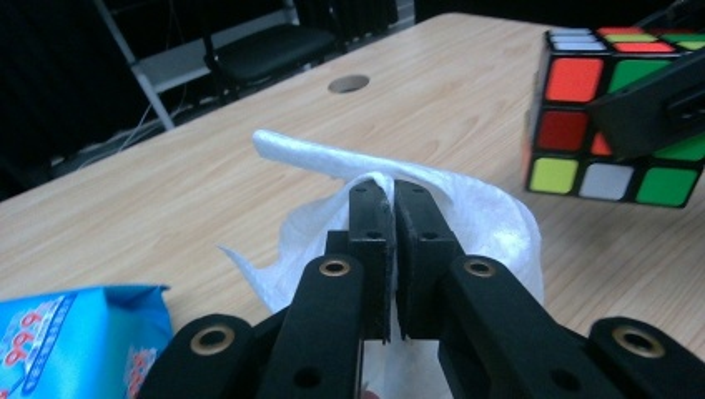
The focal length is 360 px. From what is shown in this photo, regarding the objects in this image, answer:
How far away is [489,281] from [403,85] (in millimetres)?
353

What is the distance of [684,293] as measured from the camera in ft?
0.56

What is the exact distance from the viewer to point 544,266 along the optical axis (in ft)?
0.64

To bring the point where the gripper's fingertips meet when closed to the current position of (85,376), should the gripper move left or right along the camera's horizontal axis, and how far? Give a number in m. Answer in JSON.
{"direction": "left", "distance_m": 0.110}

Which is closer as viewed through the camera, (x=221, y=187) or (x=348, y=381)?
(x=348, y=381)

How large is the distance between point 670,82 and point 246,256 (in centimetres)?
22.4

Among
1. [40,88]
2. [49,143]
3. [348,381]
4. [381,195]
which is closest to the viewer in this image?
[348,381]

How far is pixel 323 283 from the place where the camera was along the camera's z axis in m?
0.07

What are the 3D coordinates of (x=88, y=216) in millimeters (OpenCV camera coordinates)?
(-227, 16, 309)

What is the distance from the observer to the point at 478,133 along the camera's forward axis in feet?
0.98

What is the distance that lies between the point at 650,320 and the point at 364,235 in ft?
0.54

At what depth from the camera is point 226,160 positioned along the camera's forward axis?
1.112 feet

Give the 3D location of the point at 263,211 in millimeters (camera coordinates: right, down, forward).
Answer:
(-66, 10, 271)

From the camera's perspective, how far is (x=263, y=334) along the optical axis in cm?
6.6

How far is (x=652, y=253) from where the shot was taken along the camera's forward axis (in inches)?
7.40

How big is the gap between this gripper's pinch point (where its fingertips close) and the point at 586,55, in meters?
0.09

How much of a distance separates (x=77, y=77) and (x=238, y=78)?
0.95 metres

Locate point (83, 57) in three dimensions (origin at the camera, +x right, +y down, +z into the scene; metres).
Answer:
(-1.093, -0.581, 1.462)

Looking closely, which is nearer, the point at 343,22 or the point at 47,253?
the point at 47,253

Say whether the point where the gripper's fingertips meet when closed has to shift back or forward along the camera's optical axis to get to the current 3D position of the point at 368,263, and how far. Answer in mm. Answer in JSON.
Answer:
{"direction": "back", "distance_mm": 35}

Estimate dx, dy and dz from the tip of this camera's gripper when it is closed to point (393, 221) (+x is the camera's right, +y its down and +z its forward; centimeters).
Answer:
(0.0, -0.1, -1.9)

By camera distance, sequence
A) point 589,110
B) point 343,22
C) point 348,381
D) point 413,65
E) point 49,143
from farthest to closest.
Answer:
point 343,22 → point 49,143 → point 413,65 → point 589,110 → point 348,381

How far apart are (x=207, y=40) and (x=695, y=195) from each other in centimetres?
106.6

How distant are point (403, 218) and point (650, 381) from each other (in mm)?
51

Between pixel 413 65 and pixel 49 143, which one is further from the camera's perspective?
pixel 49 143

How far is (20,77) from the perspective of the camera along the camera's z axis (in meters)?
1.39

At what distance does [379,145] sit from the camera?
31.1 centimetres
